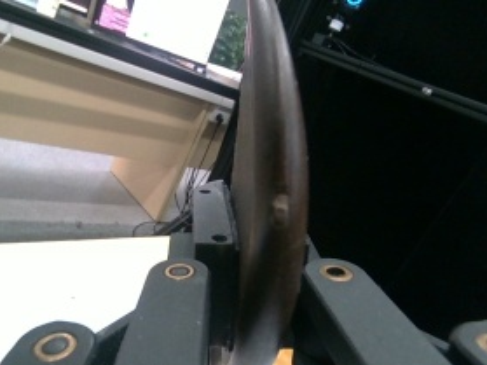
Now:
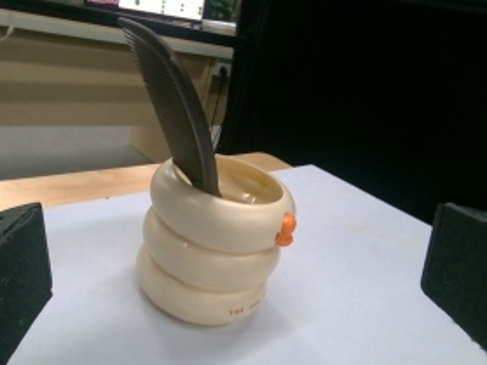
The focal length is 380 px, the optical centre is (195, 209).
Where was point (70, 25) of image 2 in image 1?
[72, 45]
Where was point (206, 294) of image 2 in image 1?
out of view
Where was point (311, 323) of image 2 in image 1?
out of view
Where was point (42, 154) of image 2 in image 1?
[16, 166]
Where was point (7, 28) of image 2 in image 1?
[4, 36]
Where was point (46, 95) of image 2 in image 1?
[31, 110]
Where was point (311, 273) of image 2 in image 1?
out of view
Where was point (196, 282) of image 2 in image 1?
out of view
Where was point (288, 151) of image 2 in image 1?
hidden
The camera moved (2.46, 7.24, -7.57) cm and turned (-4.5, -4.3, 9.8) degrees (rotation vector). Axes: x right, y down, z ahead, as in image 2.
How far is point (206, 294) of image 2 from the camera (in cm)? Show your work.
Match in image 1: out of view, so can't triangulate
Estimated depth ≈ 25.7 cm
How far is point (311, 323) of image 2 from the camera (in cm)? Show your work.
Match in image 1: out of view, so can't triangulate
Estimated depth ≈ 30.1 cm
